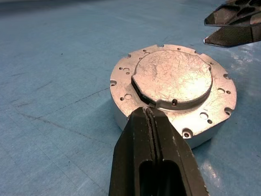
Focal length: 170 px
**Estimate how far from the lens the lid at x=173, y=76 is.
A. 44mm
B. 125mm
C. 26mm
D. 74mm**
B.

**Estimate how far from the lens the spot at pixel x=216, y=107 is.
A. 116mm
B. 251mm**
A.

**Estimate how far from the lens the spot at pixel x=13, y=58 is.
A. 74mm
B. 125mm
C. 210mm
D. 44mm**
C.

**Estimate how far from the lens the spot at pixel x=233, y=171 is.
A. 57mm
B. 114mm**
B.

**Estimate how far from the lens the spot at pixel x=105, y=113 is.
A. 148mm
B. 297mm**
A.

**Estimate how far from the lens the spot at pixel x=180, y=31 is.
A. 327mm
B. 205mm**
A.

